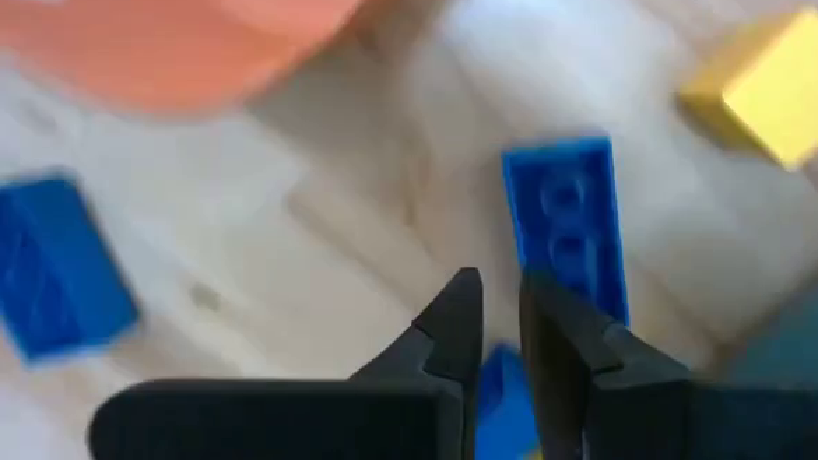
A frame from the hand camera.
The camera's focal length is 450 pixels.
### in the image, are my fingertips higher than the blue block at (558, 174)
No.

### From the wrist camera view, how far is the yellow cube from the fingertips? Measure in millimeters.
It's 93 mm.

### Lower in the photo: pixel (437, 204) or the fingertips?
The fingertips are lower in the photo.

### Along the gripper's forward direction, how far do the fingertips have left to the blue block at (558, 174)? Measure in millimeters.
36 mm forward.

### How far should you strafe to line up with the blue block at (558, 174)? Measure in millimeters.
I'd say 22 mm to the right.

